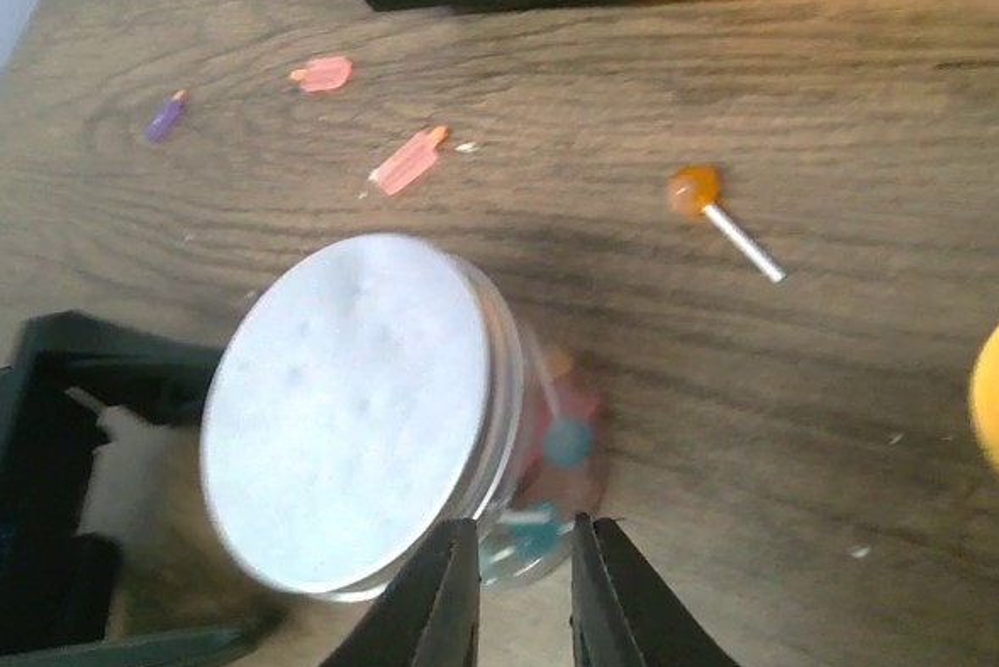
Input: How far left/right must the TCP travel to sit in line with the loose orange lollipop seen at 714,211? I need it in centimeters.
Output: 5.5 right
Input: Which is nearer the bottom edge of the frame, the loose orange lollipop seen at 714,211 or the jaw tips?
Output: the jaw tips
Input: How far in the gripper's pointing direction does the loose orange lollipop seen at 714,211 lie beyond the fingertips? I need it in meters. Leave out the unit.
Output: 0.116
